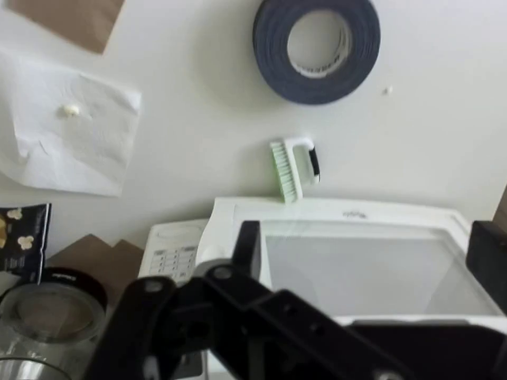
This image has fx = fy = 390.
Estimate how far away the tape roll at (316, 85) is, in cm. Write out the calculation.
Physical span ≈ 15.0 cm
Edge pixels: (254, 52), (378, 52)
Span in pixels = 378 − 254 = 124 px
Distance = focal length × physical span / span in pixels = 390 × 15.0 / 124 = 47.2 cm
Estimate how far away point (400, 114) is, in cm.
57.3
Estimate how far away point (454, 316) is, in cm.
47.7
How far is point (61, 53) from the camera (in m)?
0.471
